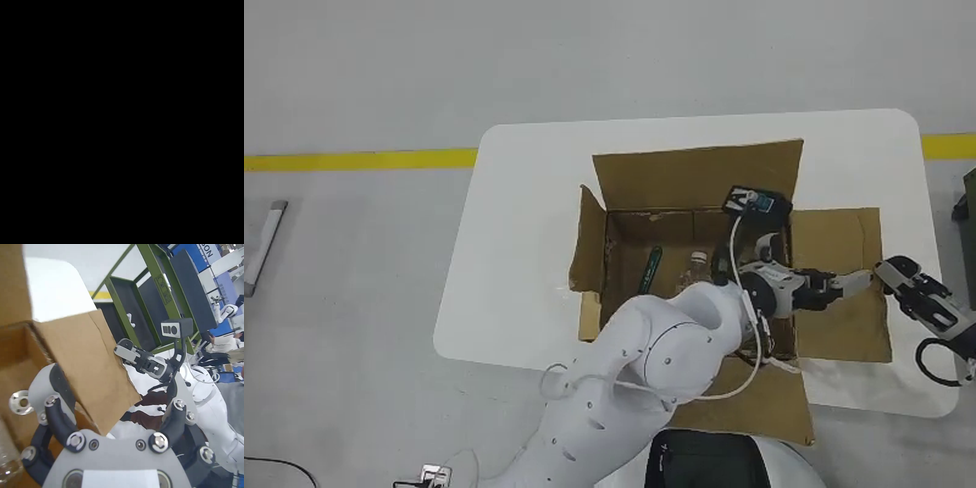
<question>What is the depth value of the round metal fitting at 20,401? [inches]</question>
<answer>9.3</answer>
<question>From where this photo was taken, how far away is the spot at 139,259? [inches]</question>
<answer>91.0</answer>
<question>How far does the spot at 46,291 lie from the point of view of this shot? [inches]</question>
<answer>12.9</answer>
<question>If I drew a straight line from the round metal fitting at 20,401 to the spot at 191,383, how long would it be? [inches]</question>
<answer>16.4</answer>
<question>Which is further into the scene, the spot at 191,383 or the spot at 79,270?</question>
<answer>spot at 79,270</answer>
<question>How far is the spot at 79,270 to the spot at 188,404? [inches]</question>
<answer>65.9</answer>
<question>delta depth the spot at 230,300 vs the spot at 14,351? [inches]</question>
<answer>153.0</answer>
